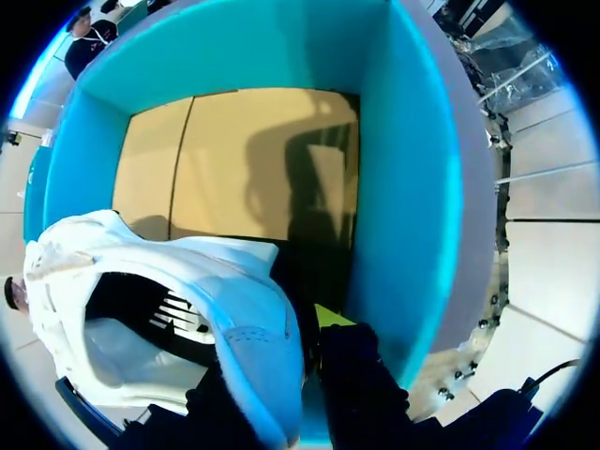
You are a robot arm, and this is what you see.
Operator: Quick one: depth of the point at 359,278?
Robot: 0.159 m.
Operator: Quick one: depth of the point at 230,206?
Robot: 0.197 m.
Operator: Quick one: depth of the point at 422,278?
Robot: 0.069 m.
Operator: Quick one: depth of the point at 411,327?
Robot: 0.069 m.
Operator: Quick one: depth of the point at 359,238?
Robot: 0.172 m.
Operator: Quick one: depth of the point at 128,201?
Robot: 0.206 m.
